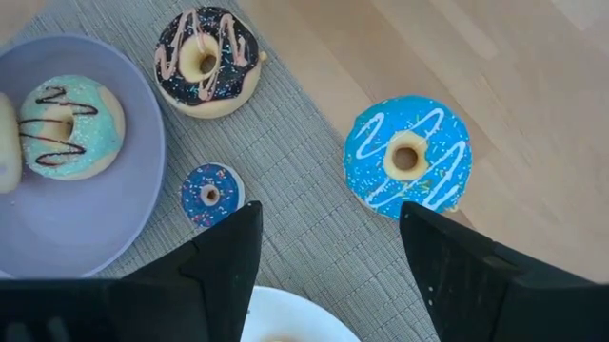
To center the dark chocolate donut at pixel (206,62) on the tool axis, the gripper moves nine centimetres to the left and five centimetres up.
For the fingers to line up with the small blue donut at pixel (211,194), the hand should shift eight centimetres to the left.
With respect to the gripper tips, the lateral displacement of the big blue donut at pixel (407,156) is six centimetres to the right.
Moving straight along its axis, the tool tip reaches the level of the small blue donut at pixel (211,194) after twelve centimetres.
